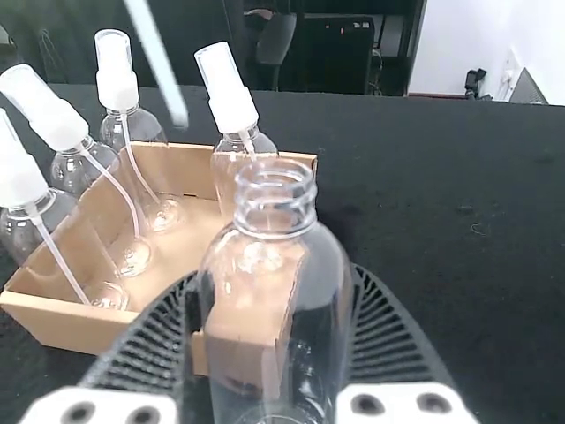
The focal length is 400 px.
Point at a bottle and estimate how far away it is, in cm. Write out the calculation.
Pixel: (275, 286)
Edges: (199, 291), (352, 291)
Apparent span = 352 − 199 = 153 px
Physical span ≈ 4.3 cm
Distance from the camera = focal length × physical span ÷ apparent span = 400 × 4.3 ÷ 153 = 11.2 cm
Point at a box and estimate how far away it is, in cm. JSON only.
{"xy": [38, 298], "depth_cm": 20.9}
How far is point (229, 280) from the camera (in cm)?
10.8
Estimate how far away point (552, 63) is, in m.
1.065
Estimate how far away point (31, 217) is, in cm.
19.9
